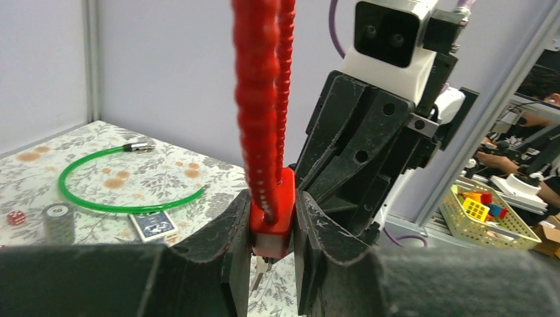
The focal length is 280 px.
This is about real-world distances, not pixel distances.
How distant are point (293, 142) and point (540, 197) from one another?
110.1cm

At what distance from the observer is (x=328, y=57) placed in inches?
27.56

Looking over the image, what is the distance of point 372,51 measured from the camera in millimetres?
190

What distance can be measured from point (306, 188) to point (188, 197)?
1.697 ft

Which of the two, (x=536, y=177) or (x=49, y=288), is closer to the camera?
(x=49, y=288)

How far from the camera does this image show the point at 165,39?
74.9 centimetres

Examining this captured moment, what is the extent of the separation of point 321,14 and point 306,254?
26.99 inches

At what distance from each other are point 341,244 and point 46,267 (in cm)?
6.4

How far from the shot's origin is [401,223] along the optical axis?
0.807 m

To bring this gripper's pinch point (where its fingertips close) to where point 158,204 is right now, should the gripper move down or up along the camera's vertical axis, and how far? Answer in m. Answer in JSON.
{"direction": "down", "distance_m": 0.075}

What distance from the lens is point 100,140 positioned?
2.532 feet

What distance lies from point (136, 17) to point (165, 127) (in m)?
0.303

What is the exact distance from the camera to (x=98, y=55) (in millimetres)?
790

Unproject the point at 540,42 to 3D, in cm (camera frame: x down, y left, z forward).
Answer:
(-25.1, -54.8, 59.5)

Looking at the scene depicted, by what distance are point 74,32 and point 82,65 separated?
8.7 centimetres

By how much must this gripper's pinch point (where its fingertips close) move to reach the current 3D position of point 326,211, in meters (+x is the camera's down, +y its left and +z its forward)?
(0.012, -0.030, 0.028)

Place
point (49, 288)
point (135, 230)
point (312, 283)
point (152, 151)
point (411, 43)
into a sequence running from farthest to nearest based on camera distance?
1. point (152, 151)
2. point (135, 230)
3. point (411, 43)
4. point (312, 283)
5. point (49, 288)

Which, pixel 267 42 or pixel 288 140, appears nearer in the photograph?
pixel 267 42

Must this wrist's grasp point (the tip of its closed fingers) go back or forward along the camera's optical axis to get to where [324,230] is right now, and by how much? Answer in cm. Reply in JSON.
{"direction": "back", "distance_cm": 5.9}

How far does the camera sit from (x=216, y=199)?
26.87 inches

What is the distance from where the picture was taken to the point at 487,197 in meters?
0.946

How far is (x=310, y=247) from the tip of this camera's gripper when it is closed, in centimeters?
6.8

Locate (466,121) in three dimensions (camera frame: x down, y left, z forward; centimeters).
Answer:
(-10.0, -45.7, 69.5)

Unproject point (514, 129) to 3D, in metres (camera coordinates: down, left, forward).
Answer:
(-0.131, -0.961, 1.156)

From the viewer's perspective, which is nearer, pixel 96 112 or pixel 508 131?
pixel 96 112

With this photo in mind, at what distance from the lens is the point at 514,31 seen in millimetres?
606

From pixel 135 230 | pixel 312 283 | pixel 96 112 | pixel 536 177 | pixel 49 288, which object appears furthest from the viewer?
pixel 536 177
